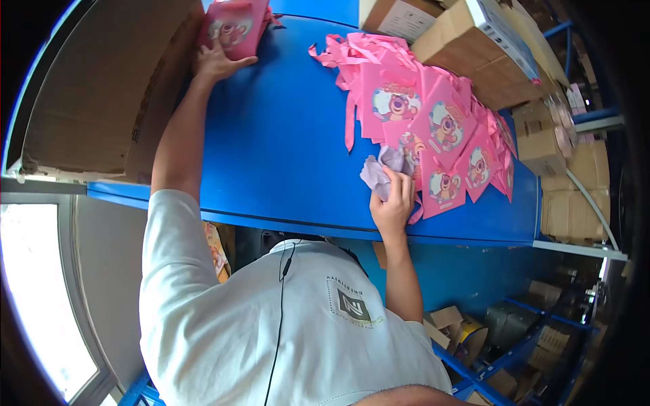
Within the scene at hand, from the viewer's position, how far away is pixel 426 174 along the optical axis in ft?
1.436

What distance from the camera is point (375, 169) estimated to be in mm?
419

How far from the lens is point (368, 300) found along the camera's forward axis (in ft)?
1.043

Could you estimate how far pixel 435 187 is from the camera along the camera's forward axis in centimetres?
45.3

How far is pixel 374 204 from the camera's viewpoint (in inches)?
16.48

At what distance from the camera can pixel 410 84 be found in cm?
37.0

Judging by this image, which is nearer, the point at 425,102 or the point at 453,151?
the point at 425,102

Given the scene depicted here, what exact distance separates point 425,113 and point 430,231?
0.996 ft

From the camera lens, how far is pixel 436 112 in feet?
1.218

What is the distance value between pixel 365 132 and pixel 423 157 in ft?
0.485

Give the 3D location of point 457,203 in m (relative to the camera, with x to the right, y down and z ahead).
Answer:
(0.382, -0.010, 0.485)

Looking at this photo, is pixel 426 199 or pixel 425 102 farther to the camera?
pixel 426 199

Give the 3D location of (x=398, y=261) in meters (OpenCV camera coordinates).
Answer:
(0.167, 0.114, 0.405)

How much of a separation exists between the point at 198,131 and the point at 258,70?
0.240 meters

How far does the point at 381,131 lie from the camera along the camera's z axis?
40.6 cm

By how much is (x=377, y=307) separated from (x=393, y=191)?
21.0 cm

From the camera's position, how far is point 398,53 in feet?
1.172

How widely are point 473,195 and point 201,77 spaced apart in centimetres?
73.4

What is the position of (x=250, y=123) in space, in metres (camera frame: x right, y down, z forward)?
(-0.147, -0.179, 0.404)

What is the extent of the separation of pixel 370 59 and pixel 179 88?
1.529ft
